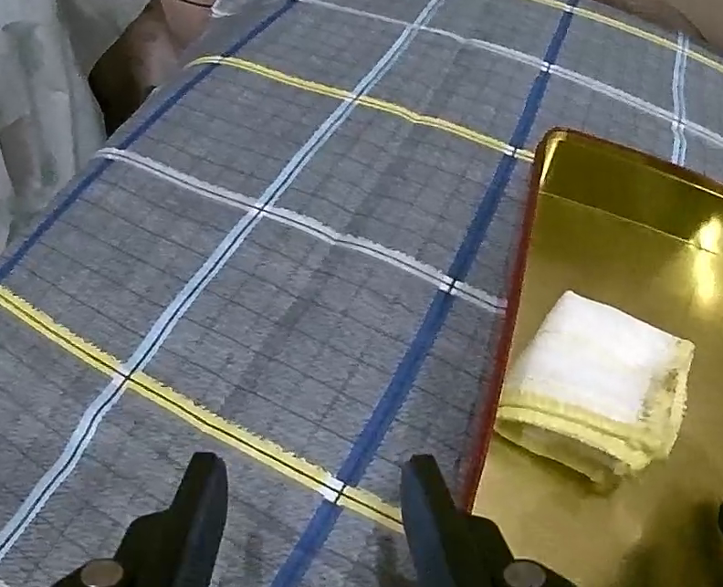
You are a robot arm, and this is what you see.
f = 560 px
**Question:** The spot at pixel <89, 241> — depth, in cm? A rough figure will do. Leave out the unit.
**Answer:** 27

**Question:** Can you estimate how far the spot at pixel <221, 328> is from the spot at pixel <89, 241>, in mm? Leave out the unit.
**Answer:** 94

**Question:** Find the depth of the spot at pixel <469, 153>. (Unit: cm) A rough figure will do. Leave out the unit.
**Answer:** 31

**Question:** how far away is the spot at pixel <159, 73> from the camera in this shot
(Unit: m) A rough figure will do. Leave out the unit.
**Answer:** 0.74

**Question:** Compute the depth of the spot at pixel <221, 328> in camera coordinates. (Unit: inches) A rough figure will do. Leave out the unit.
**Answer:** 9

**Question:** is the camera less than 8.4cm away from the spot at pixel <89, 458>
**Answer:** no

